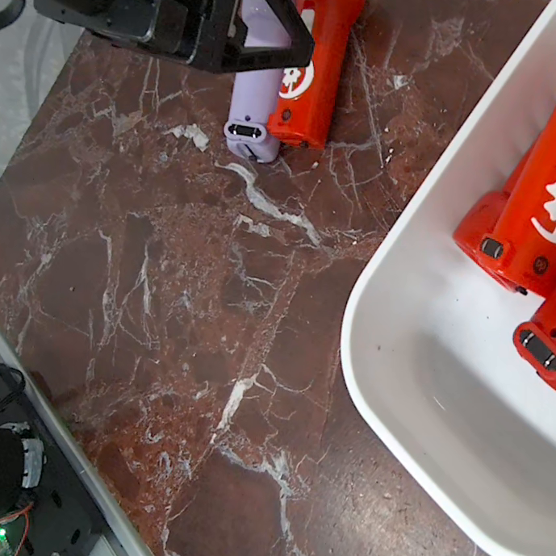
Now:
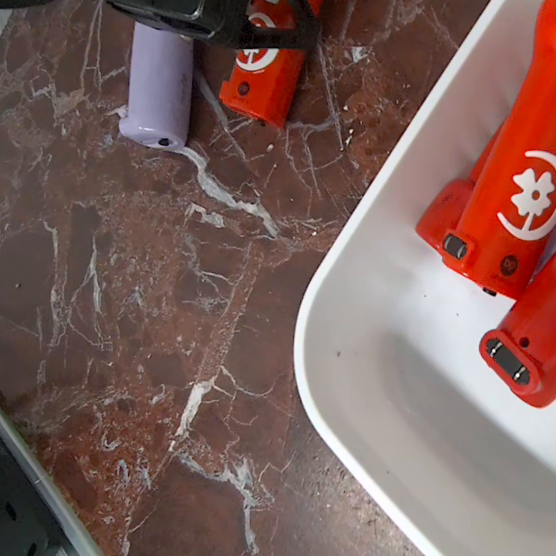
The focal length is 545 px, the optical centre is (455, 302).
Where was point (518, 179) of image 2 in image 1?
[550, 188]
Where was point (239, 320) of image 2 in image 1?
[281, 322]
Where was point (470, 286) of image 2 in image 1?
[500, 290]
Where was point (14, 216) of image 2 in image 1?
[71, 225]
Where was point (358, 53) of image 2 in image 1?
[399, 81]
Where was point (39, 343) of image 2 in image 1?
[90, 342]
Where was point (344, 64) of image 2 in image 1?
[386, 90]
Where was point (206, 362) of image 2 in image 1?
[248, 361]
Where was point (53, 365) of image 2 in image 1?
[102, 363]
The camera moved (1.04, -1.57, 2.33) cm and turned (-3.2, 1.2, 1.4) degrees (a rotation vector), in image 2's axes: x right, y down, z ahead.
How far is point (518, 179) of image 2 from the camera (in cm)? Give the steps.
Match in image 1: (550, 188)
Lens distortion: small, but non-square pixels can throw off triangulation
Depth ≈ 20.8 cm
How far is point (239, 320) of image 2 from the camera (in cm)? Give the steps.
Match in image 1: (281, 322)
Lens distortion: small
With the camera's turn undone = (281, 322) rotated by (3.2, -1.2, -1.4) degrees = (269, 296)
Disparity in x = 269 - 239 = 30 px
Pixels from centre = 269 - 455 = -186 px
Depth = (focal length * move right - pixels from centre * move ahead) / disparity = (545 * 1.04 - (-186) * 2.33) / 30 = (566.8 - (-433.38)) / 30 = 1000.18 / 30 = 33.3 cm
